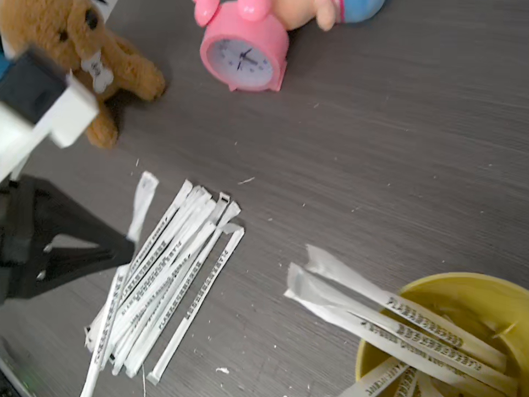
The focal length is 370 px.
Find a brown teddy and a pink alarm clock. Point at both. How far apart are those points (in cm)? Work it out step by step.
Brown teddy: at (49, 16), depth ≈ 42.5 cm
Pink alarm clock: at (247, 39), depth ≈ 41.3 cm
Offset across the image ≈ 22.9 cm
Depth offset = 42.5 - 41.3 = 1.2 cm
Total distance = √(offset across the image² + depth offset²) = √(22.9² + 1.2²) = 22.9 cm
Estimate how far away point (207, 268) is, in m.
0.459
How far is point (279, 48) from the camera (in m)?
0.434
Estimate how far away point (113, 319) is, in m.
0.477
